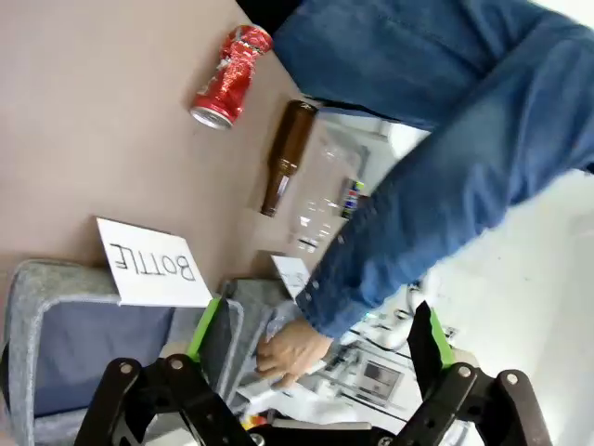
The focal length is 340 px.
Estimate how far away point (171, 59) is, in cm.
31.7
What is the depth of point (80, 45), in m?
0.22
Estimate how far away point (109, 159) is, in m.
0.30
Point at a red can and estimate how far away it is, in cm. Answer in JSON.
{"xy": [224, 77], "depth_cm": 35.2}
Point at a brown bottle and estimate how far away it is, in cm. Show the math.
Location: (287, 156)
Edge pixels: (264, 215), (304, 102)
Size in pixels = sqrt((304 - 264)^2 + (215 - 102)^2) = 120 px
Actual size ≈ 19.5 cm
Depth = focal length * actual size / size in pixels = 340 * 19.5 / 120 = 55.2 cm
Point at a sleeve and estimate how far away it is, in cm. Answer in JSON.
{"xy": [445, 185], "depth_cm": 34.2}
